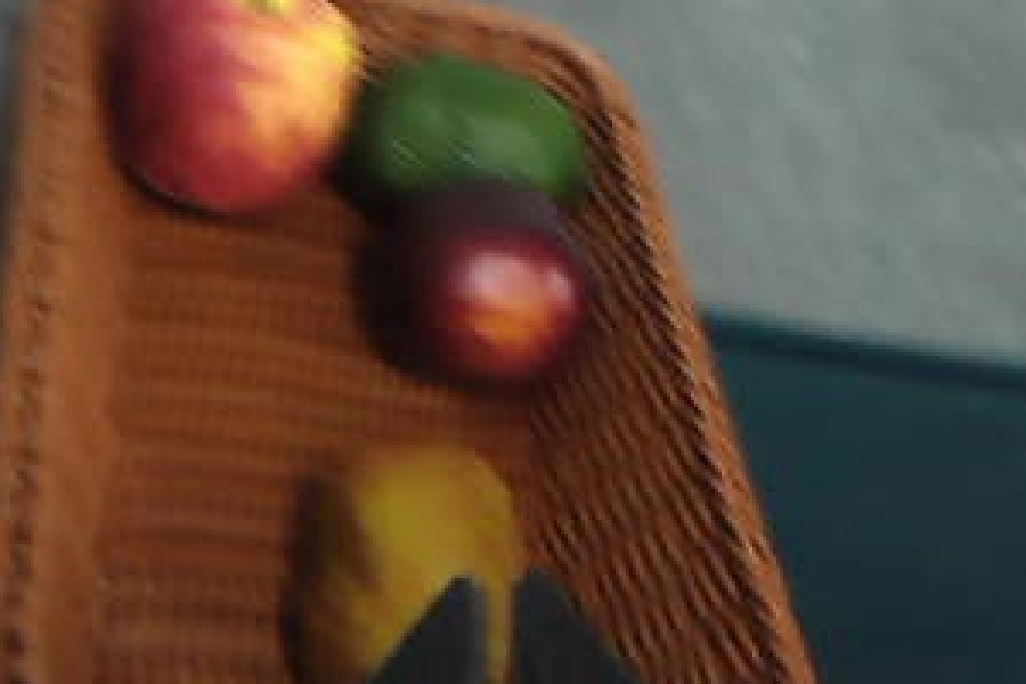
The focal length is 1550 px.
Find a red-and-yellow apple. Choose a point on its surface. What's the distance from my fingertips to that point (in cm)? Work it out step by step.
Where the fingertips would meet: pixel (513, 621), depth ≈ 12.3 cm
Red-and-yellow apple: pixel (237, 59), depth ≈ 42.8 cm
Forward = object depth − fingertip depth = 42.8 − 12.3 = 30.5 cm
Right of the fingertips ≈ -7.4 cm
Down from the fingertips ≈ -8.2 cm
Total distance = √(forward² + right² + down²) = √(30.5² + (-7.4)² + (-8.2)²) = 32.4 cm
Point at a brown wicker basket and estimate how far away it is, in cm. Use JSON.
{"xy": [189, 367], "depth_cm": 42.8}
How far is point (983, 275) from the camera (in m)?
0.662
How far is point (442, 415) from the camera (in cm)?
45.6
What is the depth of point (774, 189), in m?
0.638
